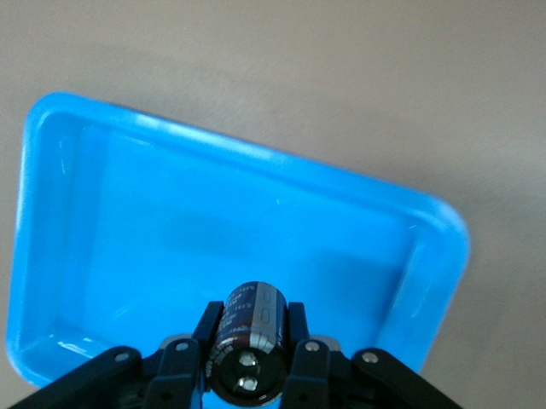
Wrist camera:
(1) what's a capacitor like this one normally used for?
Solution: it's used to store electrical charge in a circuit.
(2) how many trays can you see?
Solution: there's just one.
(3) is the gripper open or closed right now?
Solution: it's closed around something.
(4) Which one is farther, camera-wise: the blue tray at (240, 221) or the surface at (263, 288)?
Solution: the blue tray at (240, 221)
(5) At what distance from the camera does the capacitor at (250, 332) appear?
Solution: roughly 12.0 cm
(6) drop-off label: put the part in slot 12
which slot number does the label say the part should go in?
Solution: slot 12
(7) camera to the surface at (437, 217) distance pls
Solution: roughly 20.3 cm
(8) How far away from the viewer does the surface at (48, 134) sit?
Solution: roughly 25.6 cm
